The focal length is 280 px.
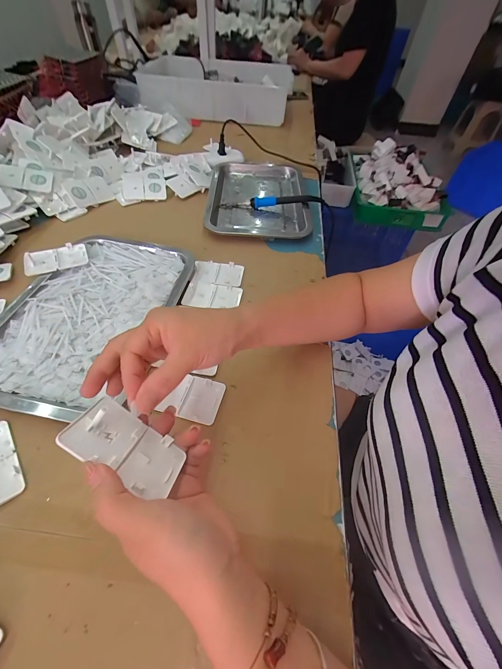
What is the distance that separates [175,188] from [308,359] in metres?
0.496

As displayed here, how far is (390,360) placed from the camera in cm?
109.9

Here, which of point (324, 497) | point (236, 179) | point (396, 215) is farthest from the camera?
point (396, 215)

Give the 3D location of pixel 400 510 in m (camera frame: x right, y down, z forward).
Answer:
(0.113, 0.133, 0.208)

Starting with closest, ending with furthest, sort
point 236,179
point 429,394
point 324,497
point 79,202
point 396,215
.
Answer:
point 429,394 < point 324,497 < point 79,202 < point 236,179 < point 396,215

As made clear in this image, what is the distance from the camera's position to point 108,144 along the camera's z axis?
0.754m

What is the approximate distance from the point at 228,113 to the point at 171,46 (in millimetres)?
1100

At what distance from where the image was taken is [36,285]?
1.324 feet

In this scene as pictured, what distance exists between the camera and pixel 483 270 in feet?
0.687

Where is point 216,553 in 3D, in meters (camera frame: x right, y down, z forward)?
(-0.022, 0.139, 0.175)

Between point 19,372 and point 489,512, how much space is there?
45.1 cm

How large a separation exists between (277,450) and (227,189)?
1.960 ft

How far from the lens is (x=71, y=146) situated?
606 millimetres

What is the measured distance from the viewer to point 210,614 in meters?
0.160

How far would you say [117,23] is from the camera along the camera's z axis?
3.464 feet

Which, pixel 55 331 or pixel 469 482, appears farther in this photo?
pixel 55 331

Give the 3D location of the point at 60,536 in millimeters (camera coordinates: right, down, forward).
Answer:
(-168, 178, 243)

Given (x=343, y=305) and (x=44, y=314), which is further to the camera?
(x=44, y=314)

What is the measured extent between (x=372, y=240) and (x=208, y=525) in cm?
166.8

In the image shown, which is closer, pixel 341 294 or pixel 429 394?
pixel 429 394

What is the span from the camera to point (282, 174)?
70.5cm

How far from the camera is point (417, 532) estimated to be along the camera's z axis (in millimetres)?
191

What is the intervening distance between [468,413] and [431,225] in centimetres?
138.1
